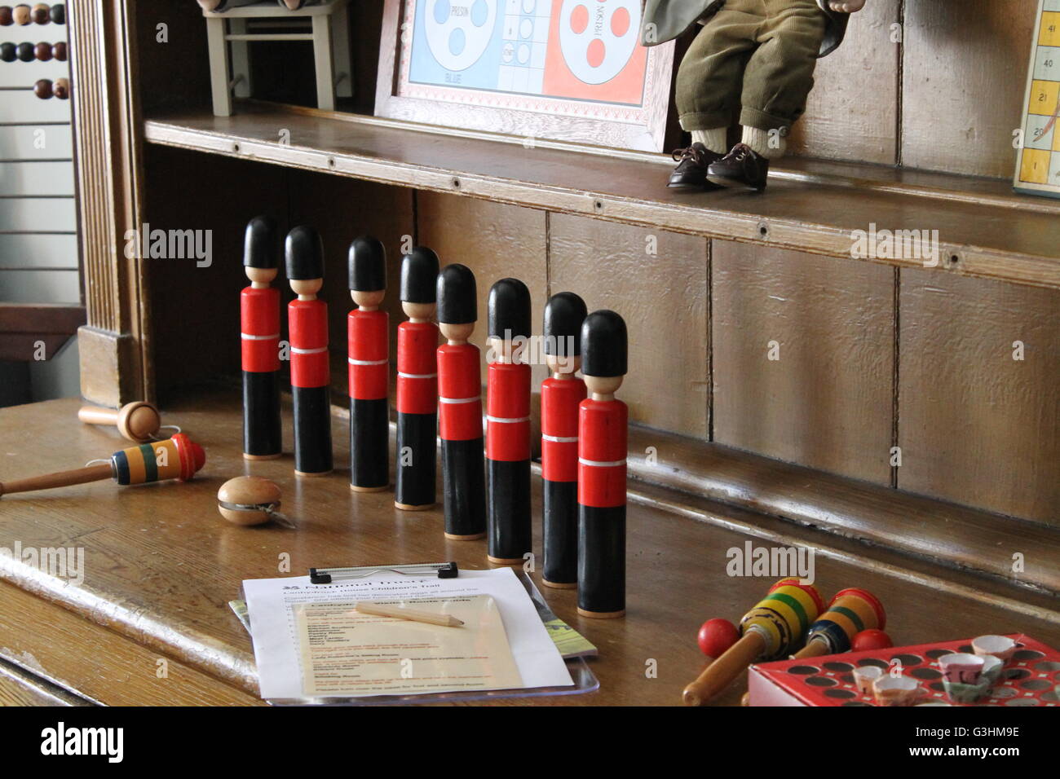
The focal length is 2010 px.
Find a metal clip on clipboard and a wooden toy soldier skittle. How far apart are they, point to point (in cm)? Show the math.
Metal clip on clipboard: pixel (384, 569), depth ≈ 157.8 cm
Wooden toy soldier skittle: pixel (601, 469), depth ≈ 148.1 cm
Offset across the image ≈ 18.6 cm
Depth offset = 157.8 - 148.1 = 9.7 cm
Total distance = sqrt(offset across the image^2 + depth offset^2) = sqrt(18.6^2 + 9.7^2) = 21.0 cm
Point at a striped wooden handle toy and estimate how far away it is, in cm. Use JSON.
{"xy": [761, 637], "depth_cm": 140.3}
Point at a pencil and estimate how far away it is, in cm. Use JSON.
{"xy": [409, 615], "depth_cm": 147.9}
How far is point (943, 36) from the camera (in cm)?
156.2
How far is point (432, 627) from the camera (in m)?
1.470
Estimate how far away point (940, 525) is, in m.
1.589
